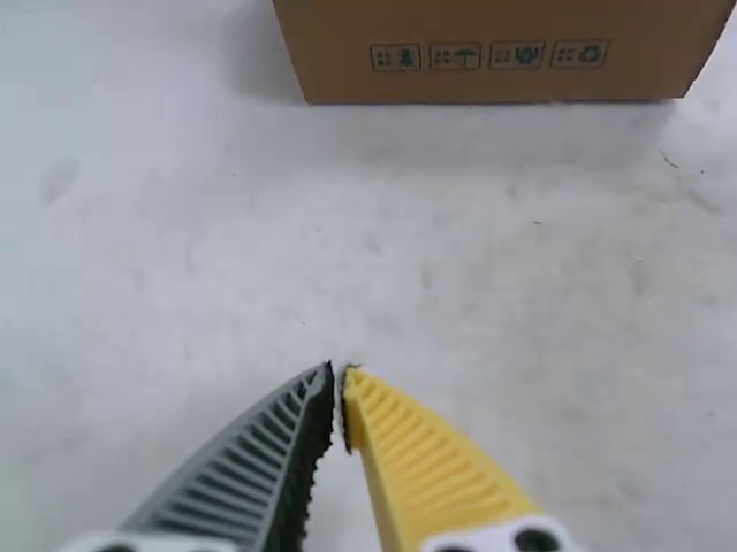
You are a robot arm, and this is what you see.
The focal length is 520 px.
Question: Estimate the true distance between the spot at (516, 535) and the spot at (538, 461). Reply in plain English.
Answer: 87 millimetres

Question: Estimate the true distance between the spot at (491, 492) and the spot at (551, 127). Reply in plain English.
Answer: 177 millimetres

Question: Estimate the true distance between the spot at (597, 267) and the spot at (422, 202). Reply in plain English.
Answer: 70 millimetres

